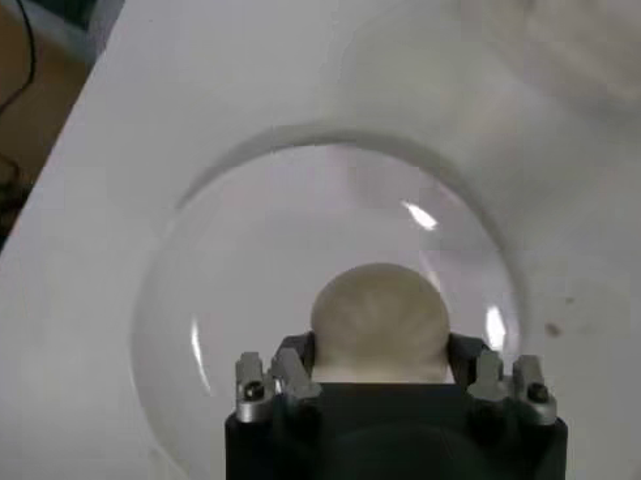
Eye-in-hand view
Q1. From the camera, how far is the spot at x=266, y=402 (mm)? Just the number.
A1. 146

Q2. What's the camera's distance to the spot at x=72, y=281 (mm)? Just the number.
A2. 377

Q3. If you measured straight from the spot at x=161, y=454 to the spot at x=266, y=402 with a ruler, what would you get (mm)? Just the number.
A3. 304

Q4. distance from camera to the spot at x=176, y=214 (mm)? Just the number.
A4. 368

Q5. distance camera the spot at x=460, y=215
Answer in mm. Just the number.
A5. 338

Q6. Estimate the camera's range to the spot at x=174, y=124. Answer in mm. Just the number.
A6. 361

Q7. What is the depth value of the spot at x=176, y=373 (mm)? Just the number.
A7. 374

